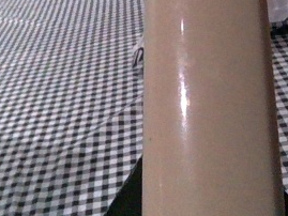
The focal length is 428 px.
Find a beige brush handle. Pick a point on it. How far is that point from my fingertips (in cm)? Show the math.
Where the fingertips would meet: pixel (192, 164), depth ≈ 10.0 cm
Beige brush handle: pixel (211, 76), depth ≈ 7.6 cm
Ahead = object depth - fingertip depth = 7.6 - 10.0 = -2.4 cm
Right of the fingertips ≈ 0.1 cm
Down from the fingertips ≈ -2.1 cm
Distance = √(ahead² + right² + down²) = √((-2.4)² + 0.1² + (-2.1)²) = 3.2 cm
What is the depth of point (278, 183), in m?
0.071
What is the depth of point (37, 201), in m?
0.596
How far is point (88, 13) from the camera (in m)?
1.176
